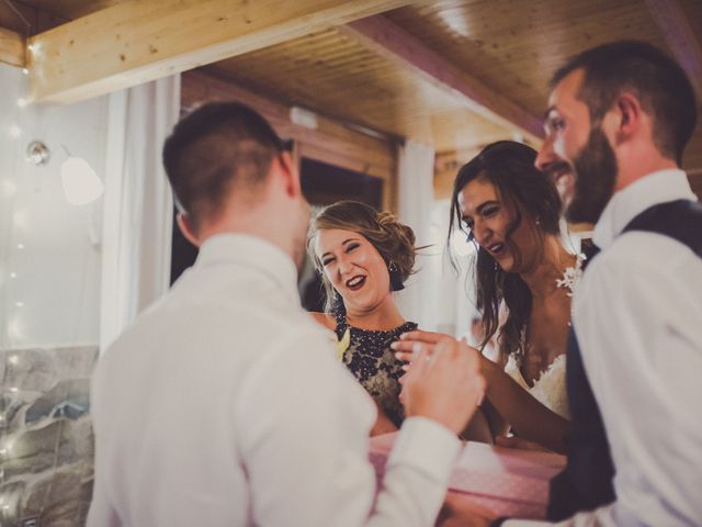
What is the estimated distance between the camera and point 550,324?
2.10 metres

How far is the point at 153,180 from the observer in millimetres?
3979

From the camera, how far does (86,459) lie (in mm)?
3686

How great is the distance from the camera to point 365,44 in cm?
373

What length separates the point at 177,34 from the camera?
2986 mm

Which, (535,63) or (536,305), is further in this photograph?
(535,63)

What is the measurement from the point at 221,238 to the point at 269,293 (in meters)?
0.13

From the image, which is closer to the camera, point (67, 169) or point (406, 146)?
point (67, 169)

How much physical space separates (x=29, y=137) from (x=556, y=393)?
10.4 ft

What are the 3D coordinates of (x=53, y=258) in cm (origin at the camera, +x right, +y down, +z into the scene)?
(-176, -3, 362)

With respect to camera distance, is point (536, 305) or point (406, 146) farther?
point (406, 146)

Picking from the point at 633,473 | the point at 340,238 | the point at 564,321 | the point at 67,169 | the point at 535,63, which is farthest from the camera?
the point at 535,63

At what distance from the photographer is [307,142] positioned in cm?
579

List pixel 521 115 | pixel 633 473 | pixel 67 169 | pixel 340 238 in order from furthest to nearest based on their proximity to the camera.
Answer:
pixel 521 115 → pixel 67 169 → pixel 340 238 → pixel 633 473

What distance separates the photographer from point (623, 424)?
911 millimetres

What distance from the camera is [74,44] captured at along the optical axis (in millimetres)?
3391

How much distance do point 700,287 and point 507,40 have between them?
3.62 m

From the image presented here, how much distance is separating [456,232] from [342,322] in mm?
4099

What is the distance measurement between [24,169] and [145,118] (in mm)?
819

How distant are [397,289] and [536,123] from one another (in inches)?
152

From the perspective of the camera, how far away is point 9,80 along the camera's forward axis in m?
3.43

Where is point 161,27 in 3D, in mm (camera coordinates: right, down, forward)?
(-940, -1169, 3039)

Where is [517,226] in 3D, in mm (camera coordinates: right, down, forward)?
(570, -126, 2096)
